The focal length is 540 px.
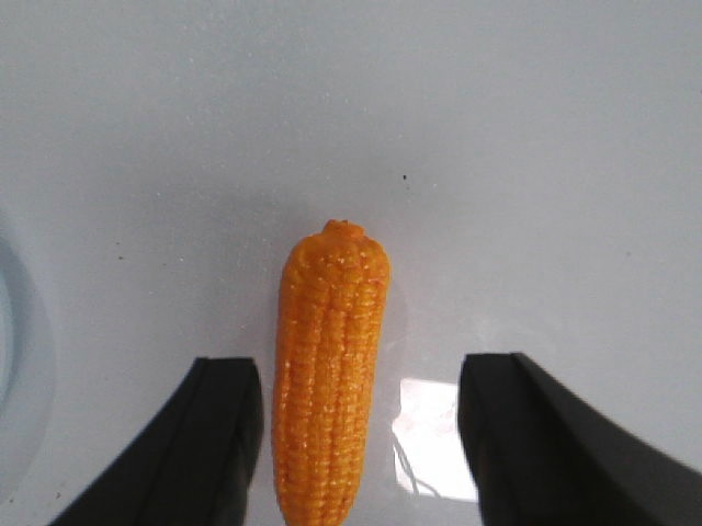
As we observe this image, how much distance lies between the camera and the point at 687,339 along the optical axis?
0.828 feet

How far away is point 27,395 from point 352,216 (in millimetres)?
176

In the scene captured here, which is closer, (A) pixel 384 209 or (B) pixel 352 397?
(B) pixel 352 397

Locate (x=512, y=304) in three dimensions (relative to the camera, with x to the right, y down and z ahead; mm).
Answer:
(77, 25, 254)

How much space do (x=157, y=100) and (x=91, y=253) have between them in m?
0.079

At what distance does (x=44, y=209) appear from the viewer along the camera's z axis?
0.258m

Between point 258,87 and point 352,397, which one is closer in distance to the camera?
point 352,397

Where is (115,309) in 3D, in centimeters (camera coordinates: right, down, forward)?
(-11.0, 2.8, 25.8)

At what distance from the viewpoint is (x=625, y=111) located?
0.829ft

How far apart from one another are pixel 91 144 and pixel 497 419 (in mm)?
233

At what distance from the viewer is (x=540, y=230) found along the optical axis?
253 mm

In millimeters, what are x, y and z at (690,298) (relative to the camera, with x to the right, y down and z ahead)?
(159, 22, 252)

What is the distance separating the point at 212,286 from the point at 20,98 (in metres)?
0.127

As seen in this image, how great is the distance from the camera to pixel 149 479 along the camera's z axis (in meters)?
0.079

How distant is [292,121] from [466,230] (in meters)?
0.097

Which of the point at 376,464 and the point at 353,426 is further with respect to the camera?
the point at 376,464

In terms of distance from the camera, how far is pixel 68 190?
0.846 ft

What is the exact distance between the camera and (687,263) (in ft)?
0.828

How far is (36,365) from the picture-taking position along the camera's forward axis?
25.8cm

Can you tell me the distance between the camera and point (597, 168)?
25.3cm

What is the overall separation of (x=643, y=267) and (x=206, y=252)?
20.4cm
